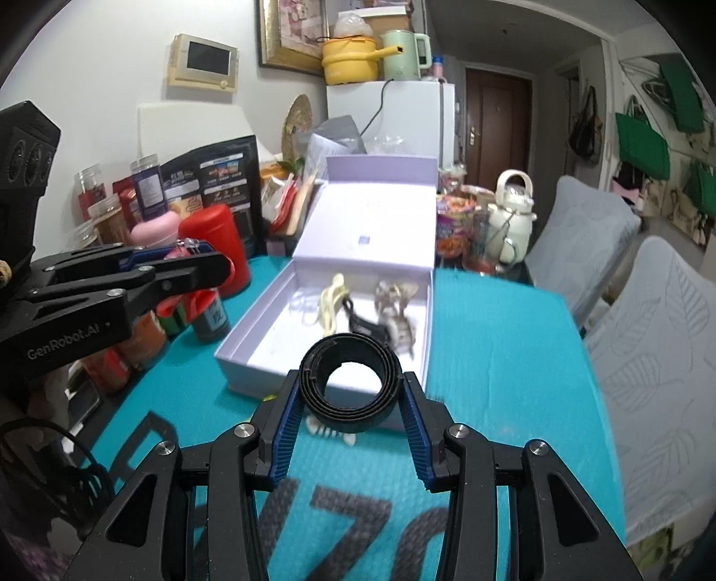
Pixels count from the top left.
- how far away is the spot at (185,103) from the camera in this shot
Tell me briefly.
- The spot at (185,103) sits 431 mm from the camera.
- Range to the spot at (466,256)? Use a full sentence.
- Seen from the camera, the spot at (466,256) lies at a depth of 484 mm.
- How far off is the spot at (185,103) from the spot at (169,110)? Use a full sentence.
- The actual distance between the spot at (169,110) and the spot at (185,103) is close to 52 mm.
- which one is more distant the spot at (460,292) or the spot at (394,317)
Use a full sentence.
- Between the spot at (460,292) and the spot at (394,317), the one lying at greater depth is the spot at (460,292).
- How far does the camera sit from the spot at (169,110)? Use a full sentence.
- Looking through the camera, the spot at (169,110) is about 400 mm away.
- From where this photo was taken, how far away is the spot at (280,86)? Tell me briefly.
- The spot at (280,86) sits 720 mm from the camera.
